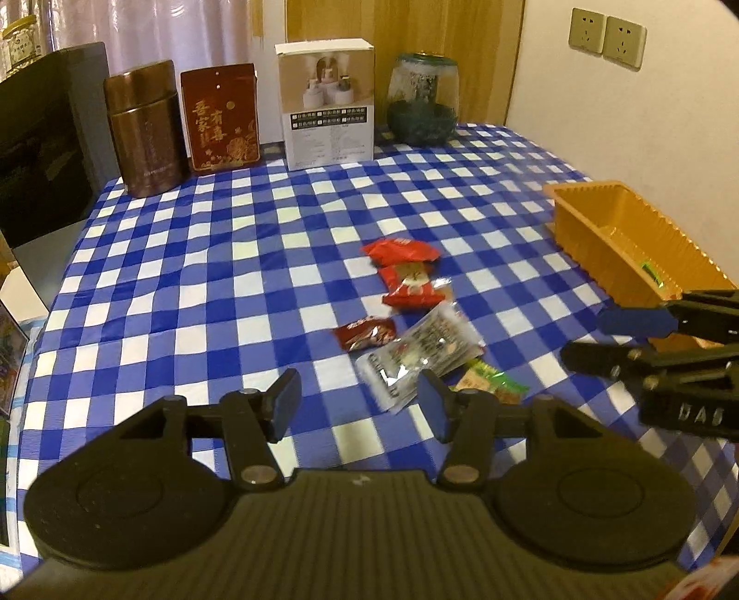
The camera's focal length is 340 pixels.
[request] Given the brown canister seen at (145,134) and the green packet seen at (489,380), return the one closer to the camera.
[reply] green packet
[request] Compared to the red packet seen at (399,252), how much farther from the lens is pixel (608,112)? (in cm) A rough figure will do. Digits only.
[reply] 13
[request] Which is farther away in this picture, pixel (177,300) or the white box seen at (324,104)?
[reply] white box seen at (324,104)
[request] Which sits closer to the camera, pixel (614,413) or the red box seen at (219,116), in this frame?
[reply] pixel (614,413)
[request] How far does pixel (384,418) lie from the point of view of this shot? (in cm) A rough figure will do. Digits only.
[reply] 23
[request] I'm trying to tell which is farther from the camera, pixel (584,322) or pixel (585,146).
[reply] pixel (585,146)
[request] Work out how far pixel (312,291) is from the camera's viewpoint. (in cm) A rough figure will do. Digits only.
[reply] 31
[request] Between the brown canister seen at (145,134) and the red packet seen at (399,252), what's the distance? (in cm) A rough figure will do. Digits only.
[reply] 39
